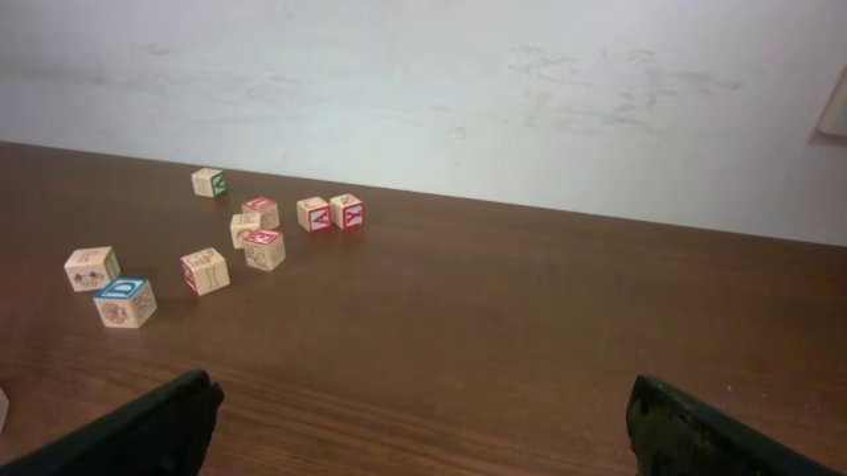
the blue-faced block forward offset from fingertips along the gripper's axis (mm):
217
the blue-faced block left/right of gripper:
left
